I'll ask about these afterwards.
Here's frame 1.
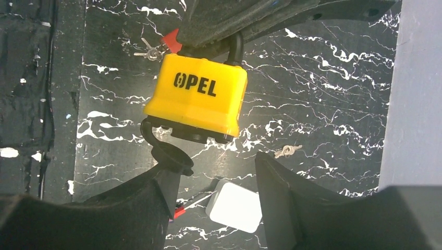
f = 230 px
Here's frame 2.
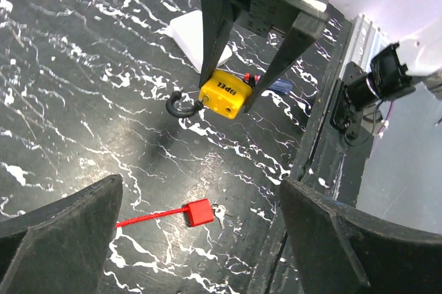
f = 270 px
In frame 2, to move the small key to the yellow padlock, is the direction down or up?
up
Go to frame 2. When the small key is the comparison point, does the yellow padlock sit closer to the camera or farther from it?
closer
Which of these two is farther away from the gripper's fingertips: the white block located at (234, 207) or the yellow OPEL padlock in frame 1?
white block
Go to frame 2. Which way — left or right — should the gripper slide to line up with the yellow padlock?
right
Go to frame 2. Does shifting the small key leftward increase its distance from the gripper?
No
